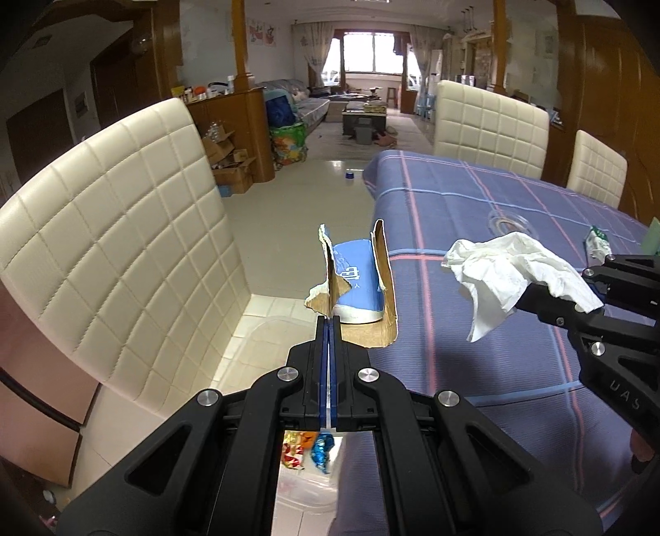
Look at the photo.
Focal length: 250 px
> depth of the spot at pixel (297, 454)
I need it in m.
about 0.337m
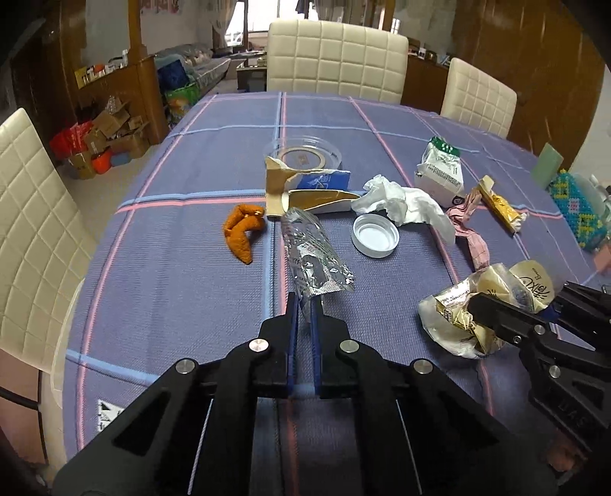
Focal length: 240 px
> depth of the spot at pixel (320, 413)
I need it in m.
about 0.110m
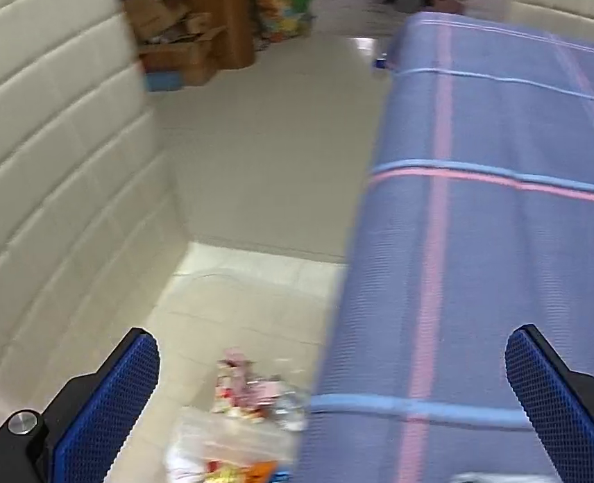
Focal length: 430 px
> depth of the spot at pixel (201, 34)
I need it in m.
about 1.976m
